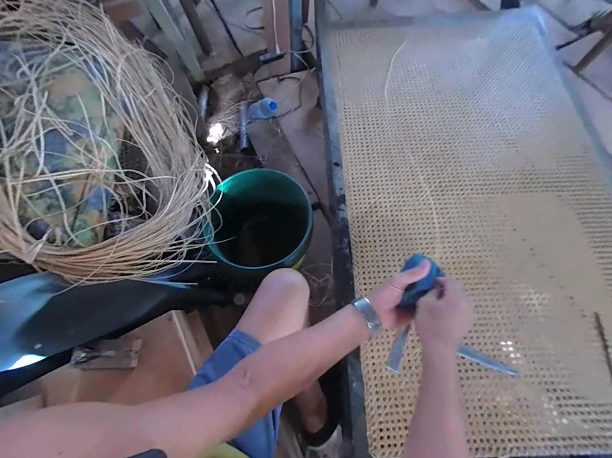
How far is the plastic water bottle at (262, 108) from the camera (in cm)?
121.4
